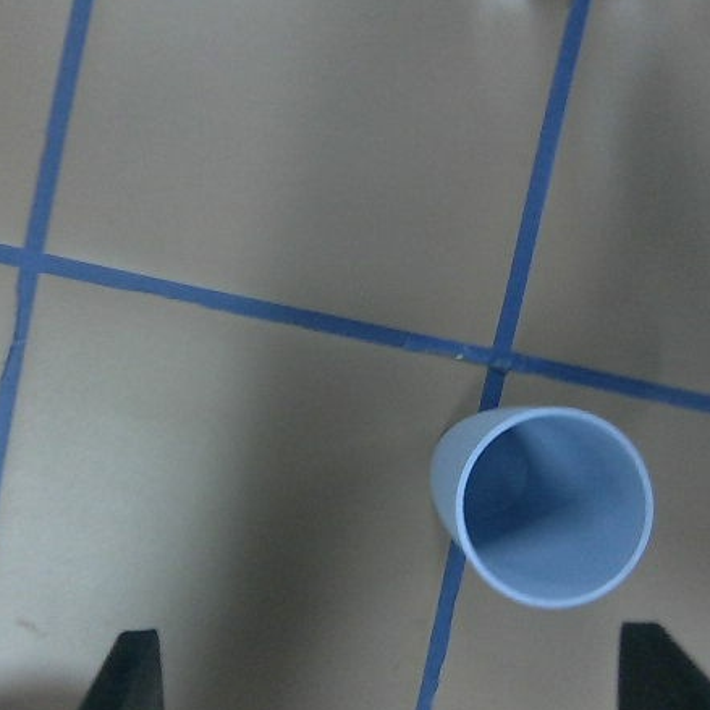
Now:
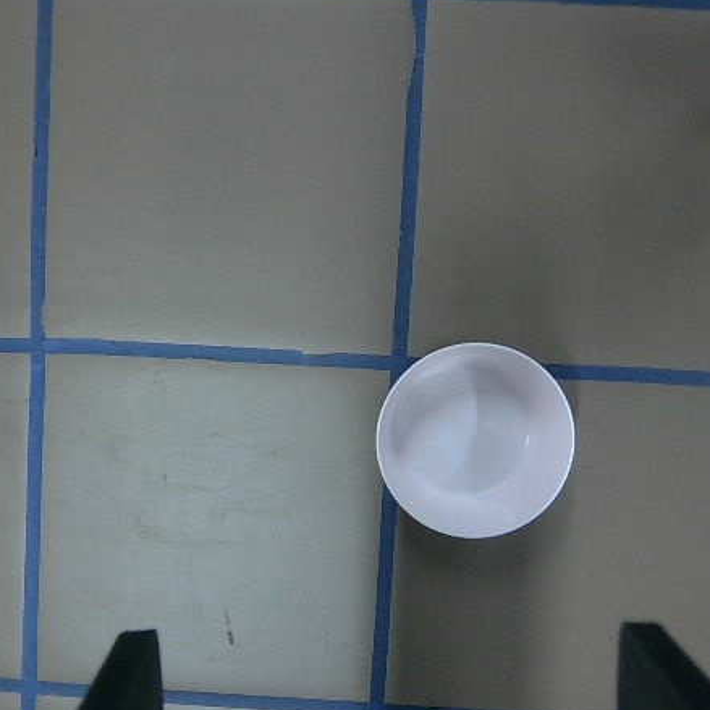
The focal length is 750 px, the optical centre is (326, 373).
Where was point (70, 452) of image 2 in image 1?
out of view
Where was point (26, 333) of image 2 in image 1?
out of view
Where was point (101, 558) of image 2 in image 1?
out of view
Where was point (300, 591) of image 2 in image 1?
out of view
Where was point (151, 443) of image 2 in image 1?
out of view
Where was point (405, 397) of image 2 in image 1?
out of view
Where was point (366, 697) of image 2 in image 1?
out of view
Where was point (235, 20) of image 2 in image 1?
out of view
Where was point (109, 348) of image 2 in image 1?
out of view
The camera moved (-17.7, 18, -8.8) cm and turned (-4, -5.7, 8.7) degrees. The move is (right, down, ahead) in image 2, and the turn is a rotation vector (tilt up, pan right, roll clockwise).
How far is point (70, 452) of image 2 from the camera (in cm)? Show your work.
Match in image 1: out of view, so can't triangulate
Estimated depth: about 50.8 cm
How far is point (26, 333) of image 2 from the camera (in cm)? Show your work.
Match in image 1: out of view, so can't triangulate
Estimated depth: about 50.2 cm
